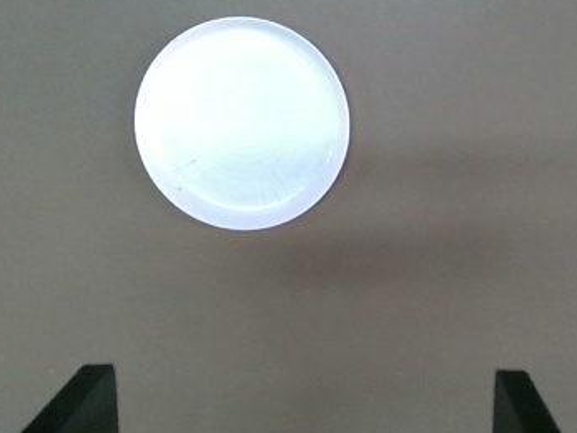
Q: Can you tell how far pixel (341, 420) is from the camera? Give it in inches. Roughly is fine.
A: 25 inches.
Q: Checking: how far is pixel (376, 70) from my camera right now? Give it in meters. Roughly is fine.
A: 0.55 meters.
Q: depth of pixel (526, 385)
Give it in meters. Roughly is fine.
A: 0.14 meters.
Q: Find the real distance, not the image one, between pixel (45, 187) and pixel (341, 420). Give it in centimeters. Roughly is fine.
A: 35 centimeters.
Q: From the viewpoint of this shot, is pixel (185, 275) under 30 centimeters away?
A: No.
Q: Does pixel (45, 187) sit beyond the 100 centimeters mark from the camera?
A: No.
